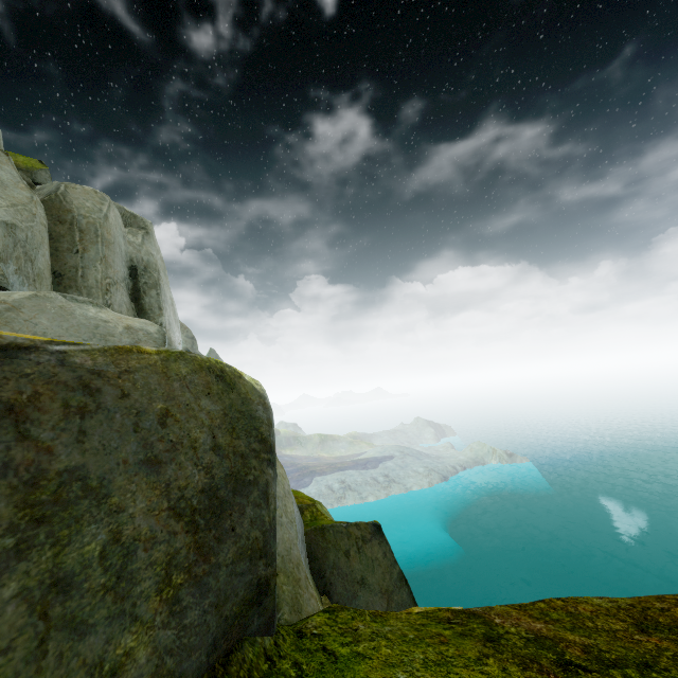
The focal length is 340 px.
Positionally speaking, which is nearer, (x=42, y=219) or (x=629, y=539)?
(x=42, y=219)

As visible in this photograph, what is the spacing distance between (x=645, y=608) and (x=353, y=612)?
5.38 feet

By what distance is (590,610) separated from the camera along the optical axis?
180 cm

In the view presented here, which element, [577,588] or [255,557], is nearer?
[255,557]

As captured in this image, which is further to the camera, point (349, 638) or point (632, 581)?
point (632, 581)

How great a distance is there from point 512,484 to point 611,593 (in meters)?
21.9

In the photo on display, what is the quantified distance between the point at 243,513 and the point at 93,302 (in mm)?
5807

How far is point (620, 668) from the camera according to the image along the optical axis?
4.21ft

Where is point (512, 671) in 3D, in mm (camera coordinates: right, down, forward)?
(621, 1191, 1216)

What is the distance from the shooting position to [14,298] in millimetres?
4621

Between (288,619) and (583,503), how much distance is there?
78806 mm

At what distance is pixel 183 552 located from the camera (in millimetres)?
1061

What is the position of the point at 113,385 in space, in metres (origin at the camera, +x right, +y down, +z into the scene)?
(-0.74, 0.15, 1.11)

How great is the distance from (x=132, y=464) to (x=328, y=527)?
12516 millimetres

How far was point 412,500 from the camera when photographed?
165 ft

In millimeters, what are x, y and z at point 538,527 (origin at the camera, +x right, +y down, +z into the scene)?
(31312, 29485, 53156)

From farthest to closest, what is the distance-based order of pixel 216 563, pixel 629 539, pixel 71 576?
1. pixel 629 539
2. pixel 216 563
3. pixel 71 576

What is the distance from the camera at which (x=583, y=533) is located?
50.1 metres

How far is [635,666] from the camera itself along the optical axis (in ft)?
4.28

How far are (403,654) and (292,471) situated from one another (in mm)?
62730

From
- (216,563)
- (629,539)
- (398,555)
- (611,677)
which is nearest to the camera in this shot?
(216,563)

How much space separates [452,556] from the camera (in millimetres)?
39250

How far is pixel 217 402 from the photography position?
4.78 feet
